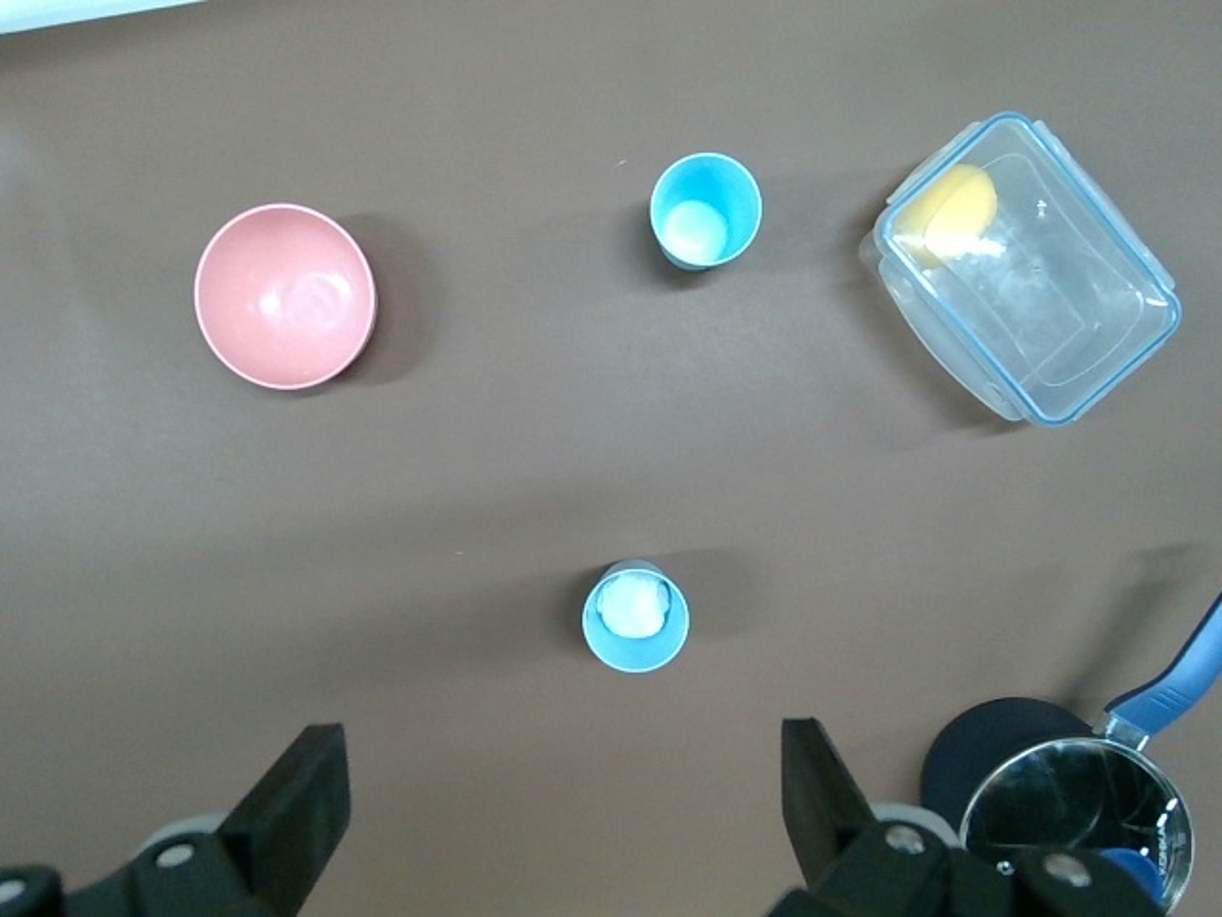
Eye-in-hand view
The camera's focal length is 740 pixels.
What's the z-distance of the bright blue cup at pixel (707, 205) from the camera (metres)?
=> It's 0.571 m away.
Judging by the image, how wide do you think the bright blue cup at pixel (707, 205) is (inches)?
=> I'd say 3.3 in.
